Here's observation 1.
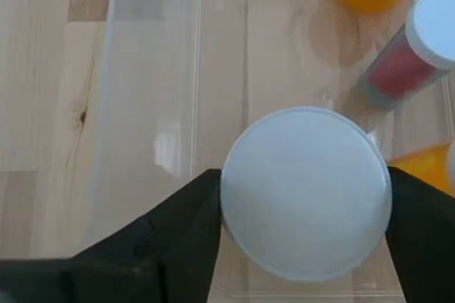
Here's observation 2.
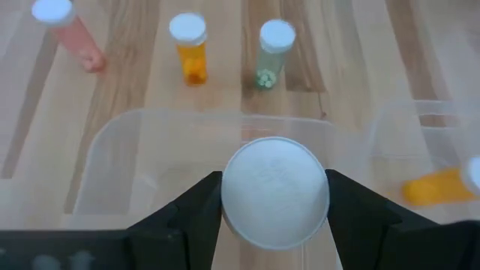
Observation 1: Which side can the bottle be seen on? right
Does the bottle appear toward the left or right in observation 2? left
